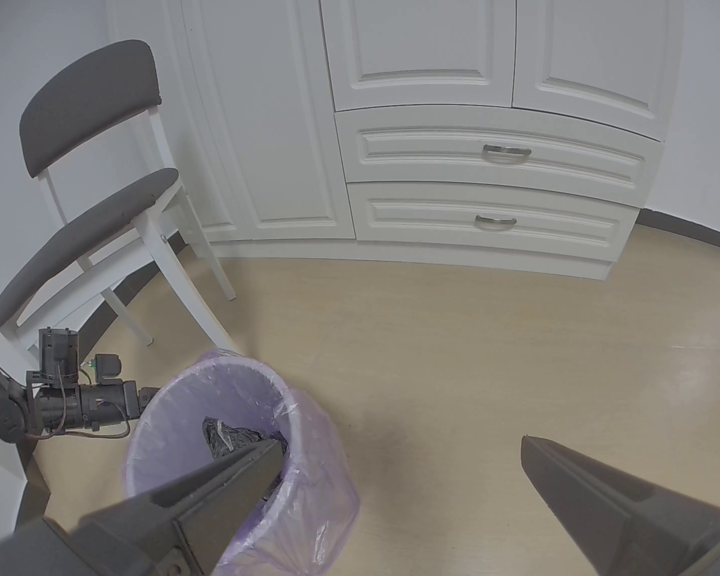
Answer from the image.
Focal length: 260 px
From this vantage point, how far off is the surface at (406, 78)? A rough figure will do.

approximately 0.47 m

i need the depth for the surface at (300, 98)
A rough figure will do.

approximately 0.56 m

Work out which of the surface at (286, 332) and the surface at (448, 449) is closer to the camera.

the surface at (448, 449)

